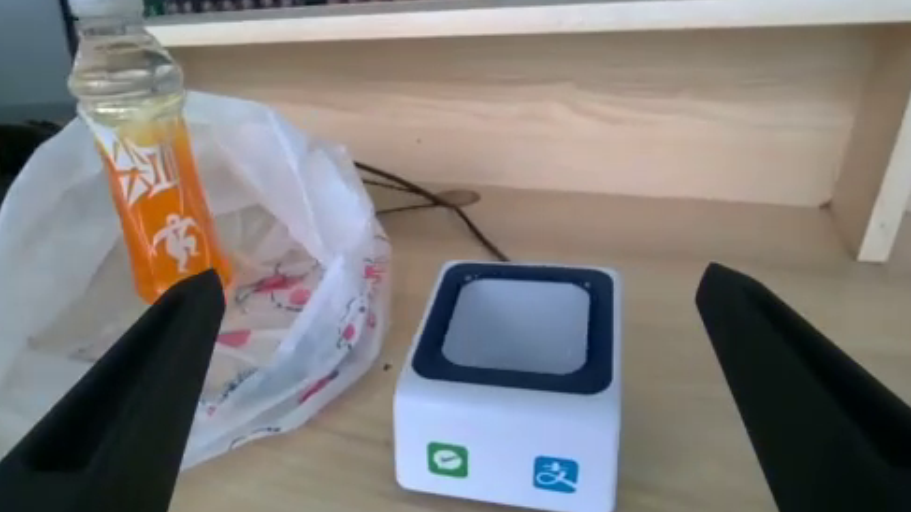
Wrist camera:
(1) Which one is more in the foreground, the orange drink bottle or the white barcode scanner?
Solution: the white barcode scanner
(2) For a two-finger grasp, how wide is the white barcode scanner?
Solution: Best guess: 9.6 centimeters.
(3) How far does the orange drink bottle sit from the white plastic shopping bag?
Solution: Roughly 15.7 centimeters in a straight line.
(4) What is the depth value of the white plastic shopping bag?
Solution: Close to 39.1 centimeters.
